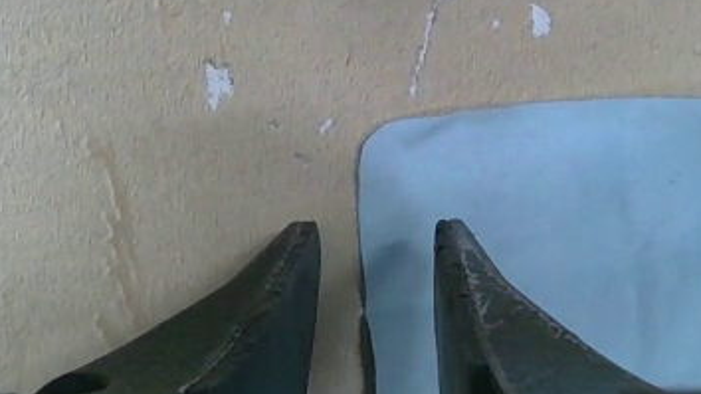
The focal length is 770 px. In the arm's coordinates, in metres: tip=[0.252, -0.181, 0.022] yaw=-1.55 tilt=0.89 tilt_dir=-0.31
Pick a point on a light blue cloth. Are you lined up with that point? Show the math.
Light blue cloth: pixel (630, 210)
Where the gripper would land, going straight down: (359, 229)
Offset right in the picture ≈ 0.068 m
Offset up in the picture ≈ 0.001 m
Picture right, in the arm's axes = (cos(yaw), sin(yaw)) = (cos(-1.55), sin(-1.55)) = (0.021, -1.000)
Picture up, in the arm's axes = (-sin(yaw), cos(yaw)) = (1.000, 0.021)
Move = offset right × picture right + offset up × picture up = 0.068 × (0.021, -1.000) + 0.001 × (1.000, 0.021) = (0.002, -0.068) m
Goal = tip + move = (0.252, -0.181) + (0.002, -0.068) = (0.254, -0.249) m
Distance to move = √(0.002² + (-0.068)²) = 0.068 m
Lined up (within 0.02 m)? 0.068 ≥ 0.02, so no
